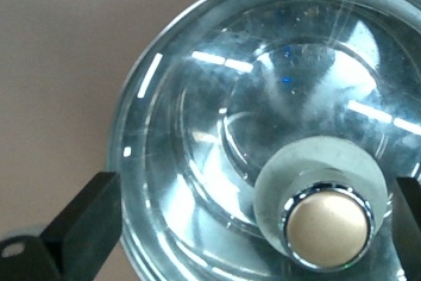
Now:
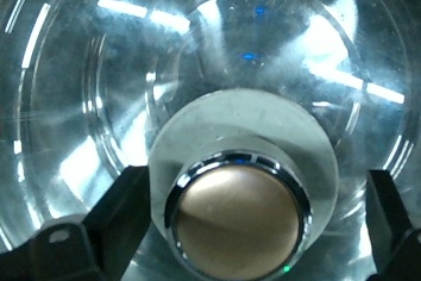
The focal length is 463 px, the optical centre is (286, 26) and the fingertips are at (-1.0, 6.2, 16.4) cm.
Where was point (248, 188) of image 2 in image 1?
[333, 206]
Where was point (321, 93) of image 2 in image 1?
[358, 128]
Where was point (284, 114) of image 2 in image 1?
[353, 154]
